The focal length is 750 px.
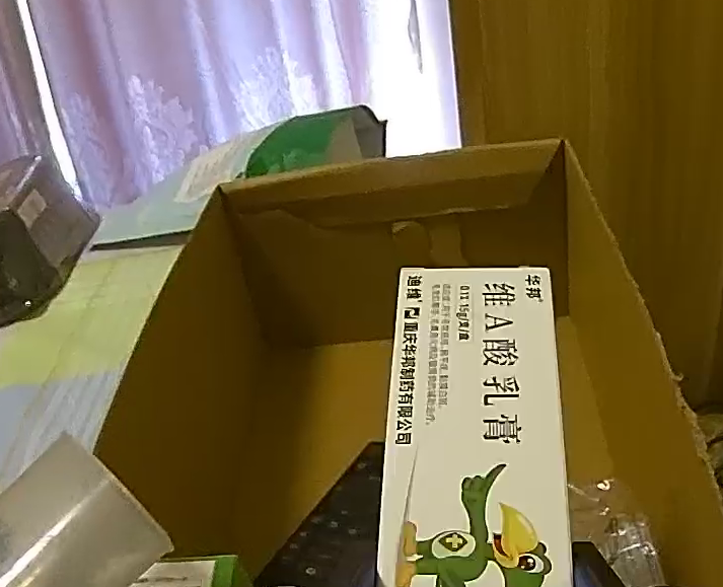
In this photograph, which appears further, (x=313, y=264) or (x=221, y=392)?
(x=313, y=264)

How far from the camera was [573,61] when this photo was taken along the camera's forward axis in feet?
2.266

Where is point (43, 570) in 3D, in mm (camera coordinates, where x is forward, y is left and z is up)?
(163, 79, -63)

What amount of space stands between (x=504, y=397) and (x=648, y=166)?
0.679m

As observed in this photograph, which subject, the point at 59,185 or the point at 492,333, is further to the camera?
the point at 59,185

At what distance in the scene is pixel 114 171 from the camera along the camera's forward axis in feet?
5.338

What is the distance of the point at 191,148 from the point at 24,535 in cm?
151.3

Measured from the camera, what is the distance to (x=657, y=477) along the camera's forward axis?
0.267m

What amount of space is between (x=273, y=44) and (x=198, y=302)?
120.9cm

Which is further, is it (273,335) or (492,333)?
(273,335)

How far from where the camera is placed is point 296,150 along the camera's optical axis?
62.9 cm

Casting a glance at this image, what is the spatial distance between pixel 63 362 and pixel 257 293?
0.607ft

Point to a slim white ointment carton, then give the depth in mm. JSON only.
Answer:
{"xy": [477, 488], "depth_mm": 134}

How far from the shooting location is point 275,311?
1.619 feet

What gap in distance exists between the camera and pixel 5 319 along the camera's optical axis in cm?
61.9

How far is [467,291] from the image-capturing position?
16.9cm

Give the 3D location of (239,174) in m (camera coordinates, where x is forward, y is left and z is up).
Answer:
(0.643, 0.105, 0.102)

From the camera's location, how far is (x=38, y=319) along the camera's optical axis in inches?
24.24
